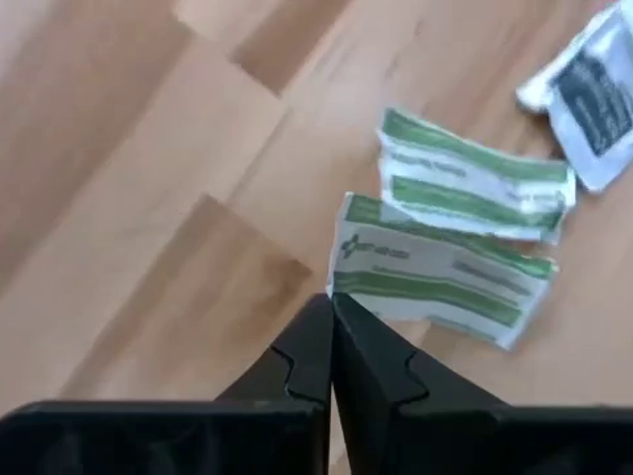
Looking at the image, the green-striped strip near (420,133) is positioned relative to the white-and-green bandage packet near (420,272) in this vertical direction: up.
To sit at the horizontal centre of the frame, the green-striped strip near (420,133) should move left.
